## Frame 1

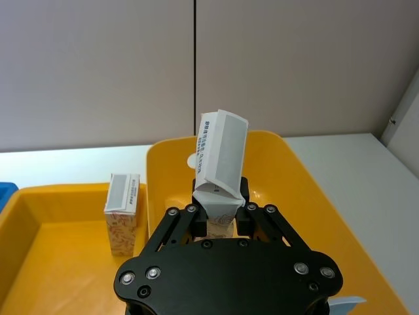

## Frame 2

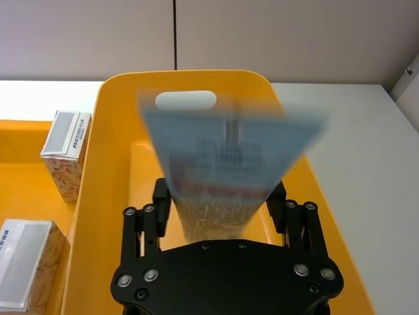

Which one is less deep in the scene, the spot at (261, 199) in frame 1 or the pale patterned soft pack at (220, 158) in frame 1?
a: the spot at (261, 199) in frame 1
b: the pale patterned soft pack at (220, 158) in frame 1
b: the pale patterned soft pack at (220, 158) in frame 1

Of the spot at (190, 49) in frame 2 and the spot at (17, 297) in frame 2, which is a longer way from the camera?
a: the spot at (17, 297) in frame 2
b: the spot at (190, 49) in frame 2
b: the spot at (190, 49) in frame 2

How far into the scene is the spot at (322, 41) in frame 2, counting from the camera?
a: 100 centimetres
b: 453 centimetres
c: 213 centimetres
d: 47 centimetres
d: 47 centimetres

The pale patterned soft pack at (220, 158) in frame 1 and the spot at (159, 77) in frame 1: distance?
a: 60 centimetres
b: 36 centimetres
b: 36 centimetres

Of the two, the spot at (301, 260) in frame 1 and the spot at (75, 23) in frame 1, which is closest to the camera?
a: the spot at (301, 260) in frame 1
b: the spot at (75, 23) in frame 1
a: the spot at (301, 260) in frame 1

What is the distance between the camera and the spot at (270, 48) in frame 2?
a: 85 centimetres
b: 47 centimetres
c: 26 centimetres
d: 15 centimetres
b: 47 centimetres

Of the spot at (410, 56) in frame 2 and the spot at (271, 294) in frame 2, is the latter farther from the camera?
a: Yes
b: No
b: No

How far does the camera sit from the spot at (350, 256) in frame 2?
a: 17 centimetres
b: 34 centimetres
a: 17 centimetres

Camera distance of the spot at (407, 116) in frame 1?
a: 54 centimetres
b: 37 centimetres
a: 54 centimetres

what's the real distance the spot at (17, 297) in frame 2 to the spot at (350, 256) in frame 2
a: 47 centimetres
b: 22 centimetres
b: 22 centimetres

